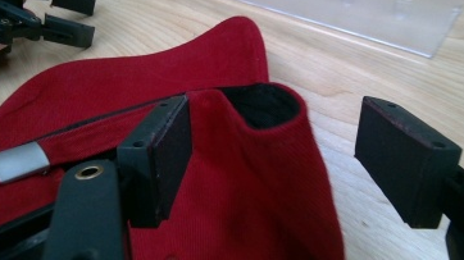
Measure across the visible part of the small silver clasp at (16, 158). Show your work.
Actual size ~ 1.9 cm
Endpoints: (13, 147), (22, 176)
Apparent size = sqrt((22 - 13)**2 + (176 - 147)**2) = 30 px
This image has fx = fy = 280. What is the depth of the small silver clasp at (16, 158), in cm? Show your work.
Depth = focal length * actual size / apparent size = 280 * 1.9 / 30 = 17.7 cm
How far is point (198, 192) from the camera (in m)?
0.154
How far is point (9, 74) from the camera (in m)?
0.275
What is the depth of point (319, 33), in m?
0.231
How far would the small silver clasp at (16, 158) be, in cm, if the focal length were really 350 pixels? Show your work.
Depth = focal length * actual size / apparent size = 350 * 1.9 / 30 = 22.2 cm
